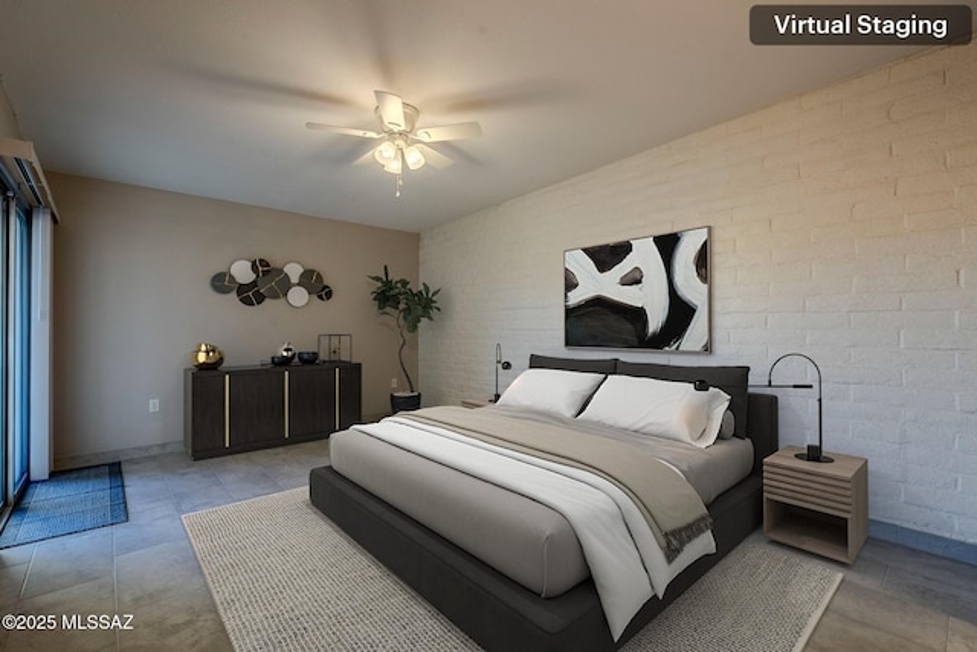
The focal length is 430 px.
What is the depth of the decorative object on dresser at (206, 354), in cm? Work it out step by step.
Edge pixels: (192, 356), (224, 356)
Physical size ≈ 32.1 cm
Size in the image = 224 - 192 = 32 px
Depth = focal length · physical size / size in the image = 430 · 32.1 / 32 = 431.3 cm
